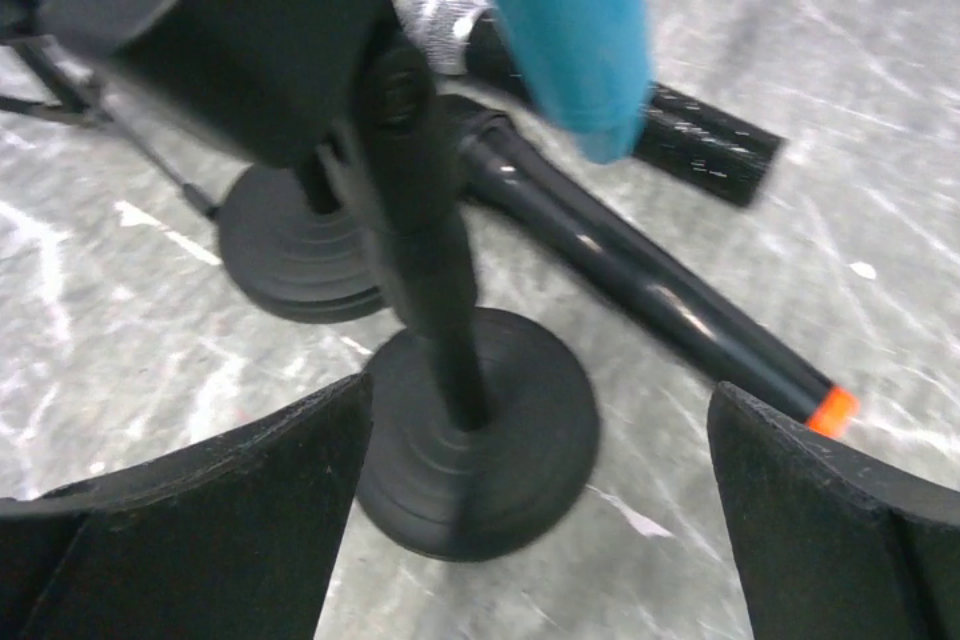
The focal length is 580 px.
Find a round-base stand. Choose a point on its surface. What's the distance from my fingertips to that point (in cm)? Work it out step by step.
Where the fingertips would meet: at (538, 391), depth ≈ 14.9 cm
Round-base stand: at (463, 492), depth ≈ 22.4 cm
Ahead = object depth - fingertip depth = 22.4 - 14.9 = 7.5 cm
Right of the fingertips ≈ -3.2 cm
Down from the fingertips ≈ 4.8 cm
Total distance = √(ahead² + right² + down²) = √(7.5² + (-3.2)² + 4.8²) = 9.5 cm
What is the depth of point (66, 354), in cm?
26.2
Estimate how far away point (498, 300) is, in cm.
28.4
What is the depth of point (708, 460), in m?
0.25
